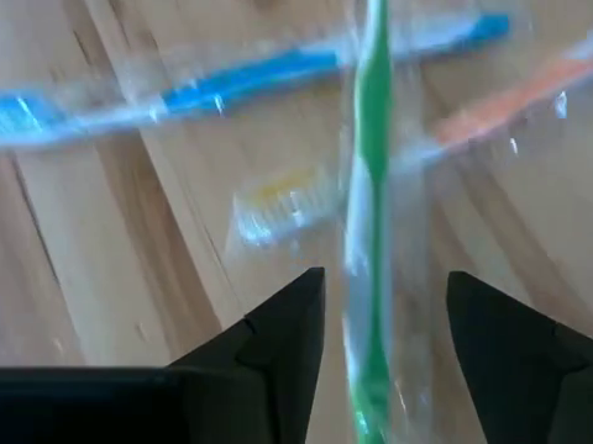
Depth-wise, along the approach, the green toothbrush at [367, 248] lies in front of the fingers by 2.1cm.
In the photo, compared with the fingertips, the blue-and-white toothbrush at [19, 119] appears higher.
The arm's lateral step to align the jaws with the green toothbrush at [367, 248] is 0.5cm to the left.
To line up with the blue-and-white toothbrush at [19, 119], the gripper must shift left.
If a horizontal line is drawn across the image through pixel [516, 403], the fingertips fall above it.
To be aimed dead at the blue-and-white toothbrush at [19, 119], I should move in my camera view up.
